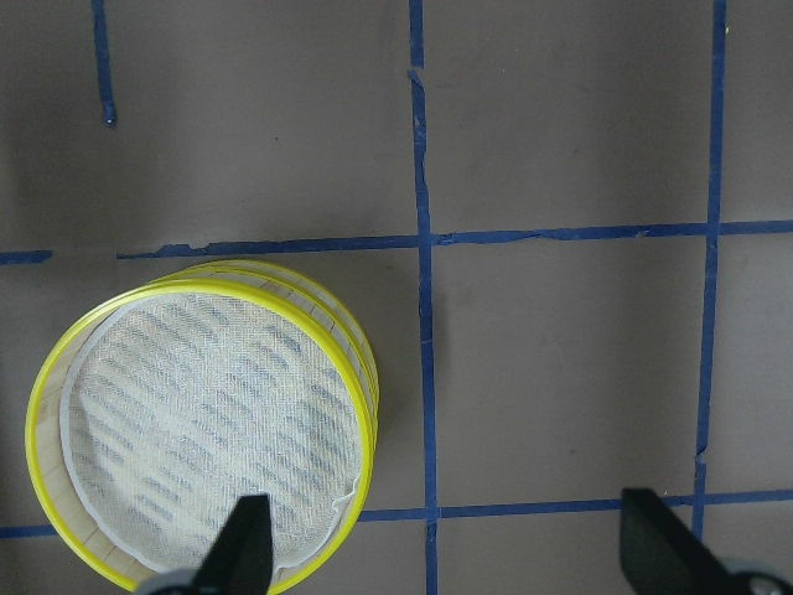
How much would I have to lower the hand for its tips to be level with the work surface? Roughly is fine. 318 mm.
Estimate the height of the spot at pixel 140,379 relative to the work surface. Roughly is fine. 87 mm.
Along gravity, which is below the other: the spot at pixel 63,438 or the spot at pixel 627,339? The spot at pixel 627,339.
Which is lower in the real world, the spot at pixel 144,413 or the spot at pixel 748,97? The spot at pixel 748,97.
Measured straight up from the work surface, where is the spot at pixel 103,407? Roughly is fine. 90 mm.
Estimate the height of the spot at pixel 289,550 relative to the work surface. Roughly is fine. 102 mm.
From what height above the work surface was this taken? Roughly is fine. 467 mm.
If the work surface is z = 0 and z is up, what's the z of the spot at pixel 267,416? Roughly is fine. 88 mm.
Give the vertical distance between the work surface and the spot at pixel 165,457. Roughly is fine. 88 mm.
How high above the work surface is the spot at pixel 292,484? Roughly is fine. 90 mm.
